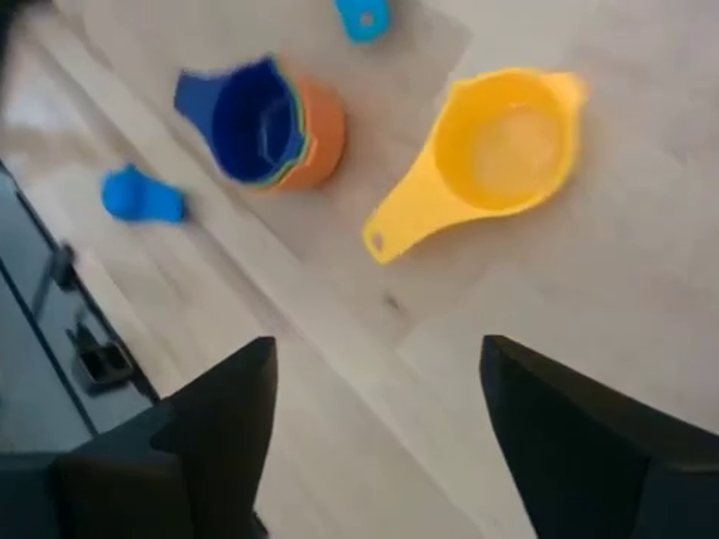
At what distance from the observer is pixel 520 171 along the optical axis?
0.891 ft

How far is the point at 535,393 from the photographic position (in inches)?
3.30

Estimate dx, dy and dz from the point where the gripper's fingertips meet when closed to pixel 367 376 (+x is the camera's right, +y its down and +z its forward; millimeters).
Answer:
(1, 56, 232)

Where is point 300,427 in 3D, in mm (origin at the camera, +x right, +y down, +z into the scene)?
(-47, 125, 380)

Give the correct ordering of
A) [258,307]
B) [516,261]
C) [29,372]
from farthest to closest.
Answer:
[29,372] > [258,307] > [516,261]

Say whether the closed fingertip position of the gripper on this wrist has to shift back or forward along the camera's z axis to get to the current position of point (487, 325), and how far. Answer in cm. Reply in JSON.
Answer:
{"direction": "forward", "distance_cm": 18.3}

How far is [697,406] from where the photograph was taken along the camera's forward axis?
0.241 meters

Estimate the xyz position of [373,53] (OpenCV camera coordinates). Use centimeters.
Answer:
(0.9, -14.1, 31.7)

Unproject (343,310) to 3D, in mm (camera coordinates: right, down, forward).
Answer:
(-12, 30, 347)

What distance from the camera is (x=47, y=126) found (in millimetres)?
550

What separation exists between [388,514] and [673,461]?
0.322m

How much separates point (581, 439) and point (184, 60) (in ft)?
1.447

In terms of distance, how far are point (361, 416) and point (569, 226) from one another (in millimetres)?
189

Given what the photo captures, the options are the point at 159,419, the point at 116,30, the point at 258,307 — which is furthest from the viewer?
the point at 116,30

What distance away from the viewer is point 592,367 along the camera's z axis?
26.4 cm

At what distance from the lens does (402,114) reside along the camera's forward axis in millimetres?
310

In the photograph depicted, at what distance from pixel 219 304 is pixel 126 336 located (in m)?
0.157

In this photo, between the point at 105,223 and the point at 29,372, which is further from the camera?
the point at 29,372

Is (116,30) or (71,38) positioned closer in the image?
(116,30)

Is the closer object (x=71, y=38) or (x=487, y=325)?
(x=487, y=325)

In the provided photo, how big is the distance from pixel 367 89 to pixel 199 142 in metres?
0.171

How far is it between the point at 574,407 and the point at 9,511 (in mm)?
70

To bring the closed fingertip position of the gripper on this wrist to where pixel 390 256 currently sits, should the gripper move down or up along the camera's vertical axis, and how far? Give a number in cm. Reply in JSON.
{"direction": "up", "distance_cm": 2.7}

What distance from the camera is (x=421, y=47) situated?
300 mm

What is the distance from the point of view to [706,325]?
23.7 cm

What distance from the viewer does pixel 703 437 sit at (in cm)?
6.4

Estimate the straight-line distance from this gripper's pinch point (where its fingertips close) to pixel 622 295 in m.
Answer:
0.194
